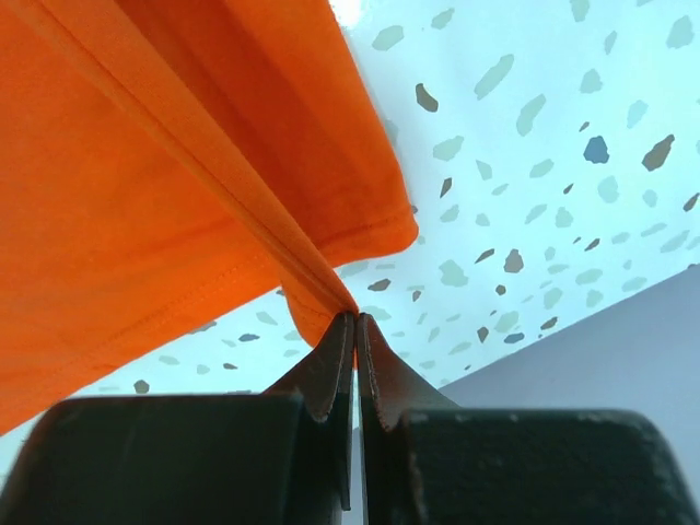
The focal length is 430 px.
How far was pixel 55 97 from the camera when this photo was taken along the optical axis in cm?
13.9

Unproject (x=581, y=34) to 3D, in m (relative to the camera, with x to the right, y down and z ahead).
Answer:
(0.087, -0.091, 0.165)

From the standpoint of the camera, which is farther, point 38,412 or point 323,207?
point 38,412

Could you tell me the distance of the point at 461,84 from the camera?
16.8 centimetres

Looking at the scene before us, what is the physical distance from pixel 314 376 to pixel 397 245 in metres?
0.12

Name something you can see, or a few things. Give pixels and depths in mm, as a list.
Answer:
- cloth (164, 186): 168 mm

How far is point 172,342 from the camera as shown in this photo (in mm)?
230

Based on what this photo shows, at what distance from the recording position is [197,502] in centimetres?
2.9

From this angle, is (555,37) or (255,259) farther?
(255,259)

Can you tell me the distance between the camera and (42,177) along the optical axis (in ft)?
0.51

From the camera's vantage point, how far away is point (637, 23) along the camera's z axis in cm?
16.7

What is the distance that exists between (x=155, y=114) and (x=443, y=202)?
0.13 metres

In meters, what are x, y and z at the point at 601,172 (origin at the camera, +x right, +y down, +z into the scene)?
(0.123, -0.049, 0.217)

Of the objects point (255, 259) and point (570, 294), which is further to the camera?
point (570, 294)

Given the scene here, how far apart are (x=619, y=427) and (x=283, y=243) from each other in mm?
114

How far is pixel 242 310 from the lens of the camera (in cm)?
22.5

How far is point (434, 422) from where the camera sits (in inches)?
1.28

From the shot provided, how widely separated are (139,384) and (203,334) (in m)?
0.06
